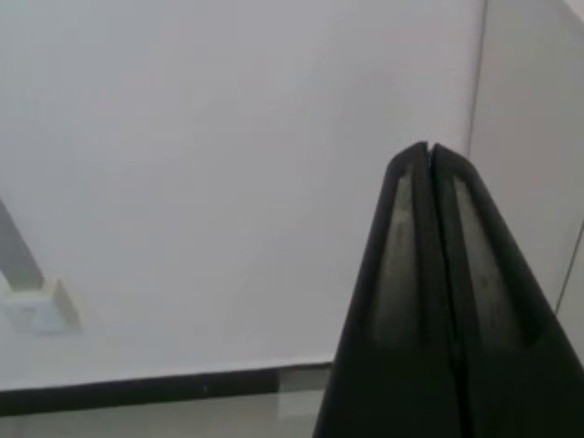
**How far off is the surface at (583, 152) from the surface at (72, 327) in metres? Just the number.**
0.711

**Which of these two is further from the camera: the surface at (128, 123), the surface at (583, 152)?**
surface at (128, 123)

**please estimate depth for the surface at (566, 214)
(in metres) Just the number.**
0.383

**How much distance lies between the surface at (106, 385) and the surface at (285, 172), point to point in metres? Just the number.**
0.469

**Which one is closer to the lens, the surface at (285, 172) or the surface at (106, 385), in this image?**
surface at (285, 172)

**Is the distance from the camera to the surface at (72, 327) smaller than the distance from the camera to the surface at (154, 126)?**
No.

